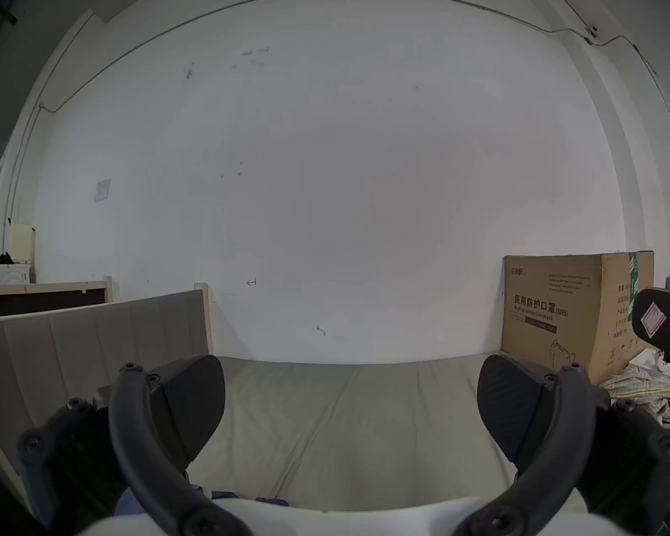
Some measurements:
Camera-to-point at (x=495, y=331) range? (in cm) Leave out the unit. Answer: 103.3
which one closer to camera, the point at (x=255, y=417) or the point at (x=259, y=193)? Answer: point at (x=255, y=417)
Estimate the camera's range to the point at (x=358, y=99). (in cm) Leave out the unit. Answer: 103.7
